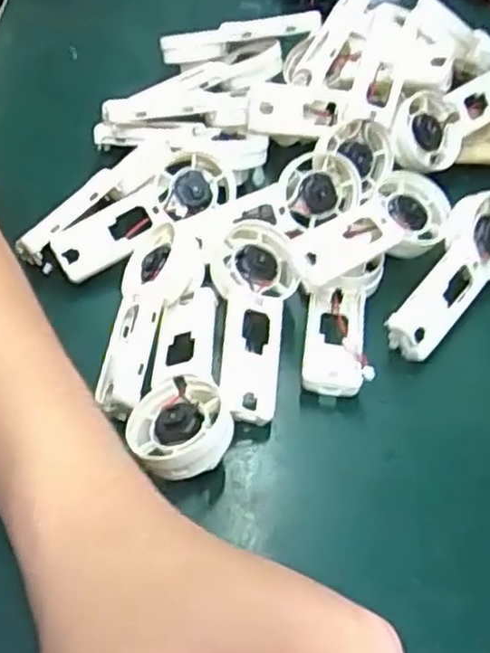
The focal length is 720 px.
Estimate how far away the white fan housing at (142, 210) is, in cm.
34.3
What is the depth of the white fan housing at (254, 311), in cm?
30.6
